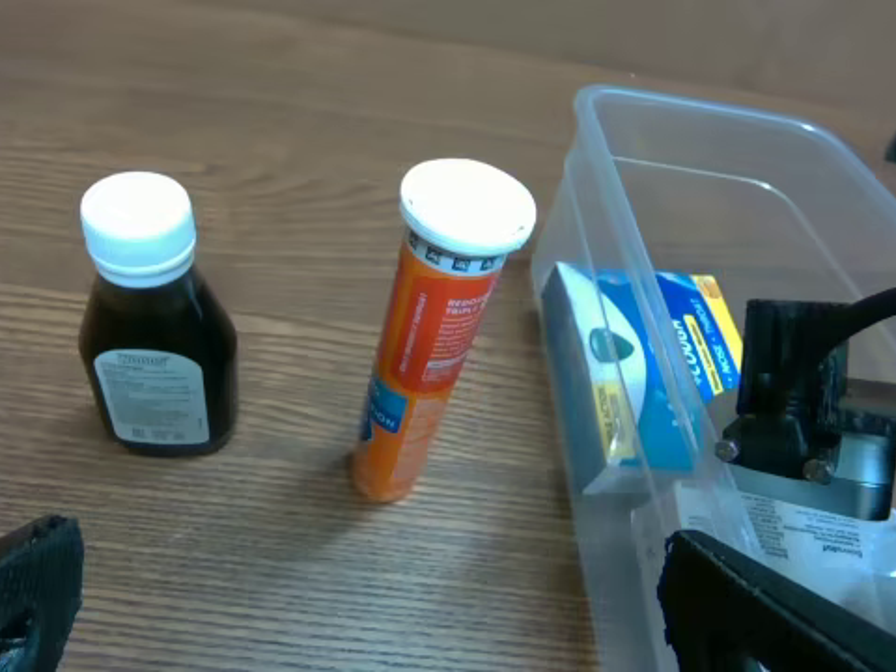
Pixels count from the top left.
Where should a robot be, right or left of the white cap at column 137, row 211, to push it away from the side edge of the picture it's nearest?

left

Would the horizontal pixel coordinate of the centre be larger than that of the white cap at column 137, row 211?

yes

